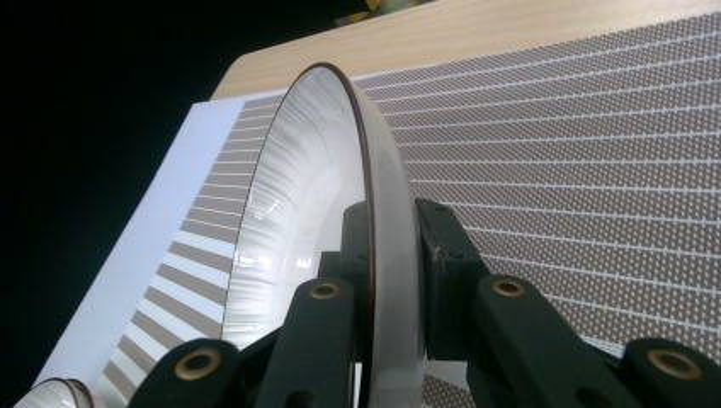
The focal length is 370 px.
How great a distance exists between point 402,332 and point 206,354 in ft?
0.12

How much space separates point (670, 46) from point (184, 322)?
0.34 metres

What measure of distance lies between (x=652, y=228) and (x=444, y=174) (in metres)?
0.10

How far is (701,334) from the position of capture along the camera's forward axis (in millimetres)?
121

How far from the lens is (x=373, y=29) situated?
36.2cm

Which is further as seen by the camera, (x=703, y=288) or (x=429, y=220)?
(x=703, y=288)

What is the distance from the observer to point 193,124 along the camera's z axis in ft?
1.49

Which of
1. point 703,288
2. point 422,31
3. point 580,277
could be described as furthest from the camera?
point 422,31

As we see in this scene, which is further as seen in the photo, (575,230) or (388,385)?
(575,230)

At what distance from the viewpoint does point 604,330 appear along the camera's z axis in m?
0.14

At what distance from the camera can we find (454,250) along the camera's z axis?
79 mm

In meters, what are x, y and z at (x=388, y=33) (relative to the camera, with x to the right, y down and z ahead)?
(0.028, -0.161, 0.343)

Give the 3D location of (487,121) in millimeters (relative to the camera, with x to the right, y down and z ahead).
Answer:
(73, -48, 208)

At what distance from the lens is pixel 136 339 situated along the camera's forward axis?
310 mm

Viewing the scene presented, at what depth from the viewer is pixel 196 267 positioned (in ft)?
1.01

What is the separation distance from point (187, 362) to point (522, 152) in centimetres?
17.8

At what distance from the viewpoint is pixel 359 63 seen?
0.34 m
